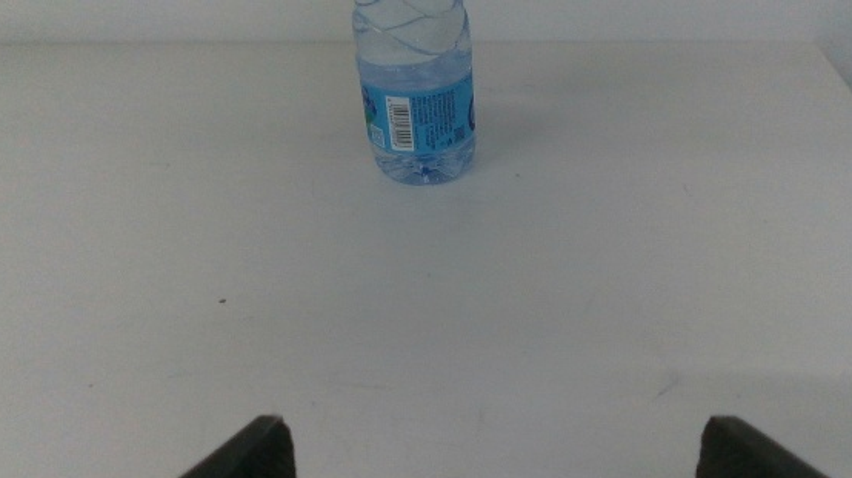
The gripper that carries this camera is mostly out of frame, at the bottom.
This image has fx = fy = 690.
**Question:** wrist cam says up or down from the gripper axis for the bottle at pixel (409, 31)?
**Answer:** Up

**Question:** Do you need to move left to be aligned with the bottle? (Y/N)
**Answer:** Y

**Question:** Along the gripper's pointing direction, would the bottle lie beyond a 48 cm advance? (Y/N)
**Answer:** N

